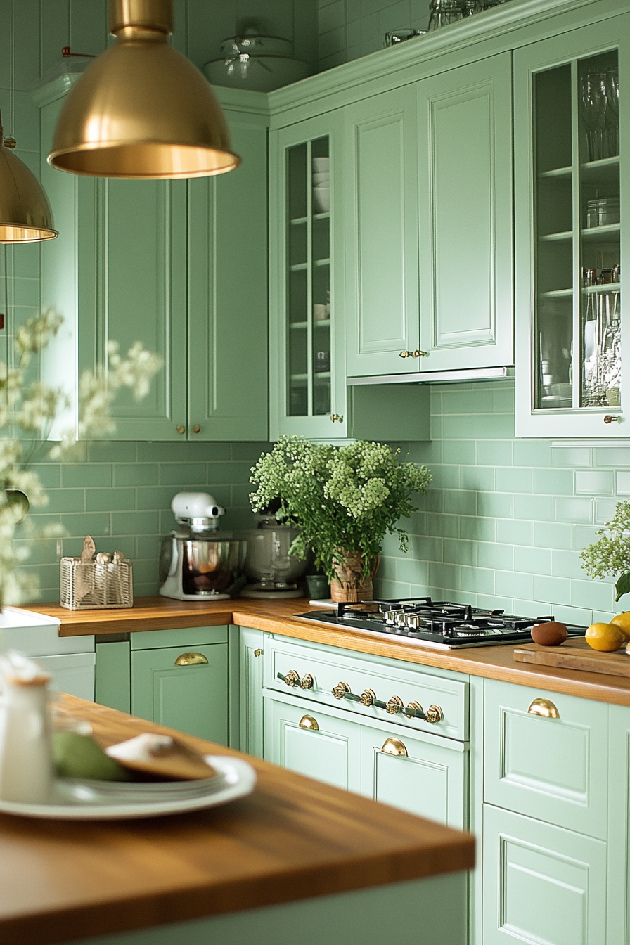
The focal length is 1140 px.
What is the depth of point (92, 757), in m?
1.390
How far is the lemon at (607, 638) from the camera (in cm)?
282.8
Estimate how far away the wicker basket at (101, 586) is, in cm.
400.4
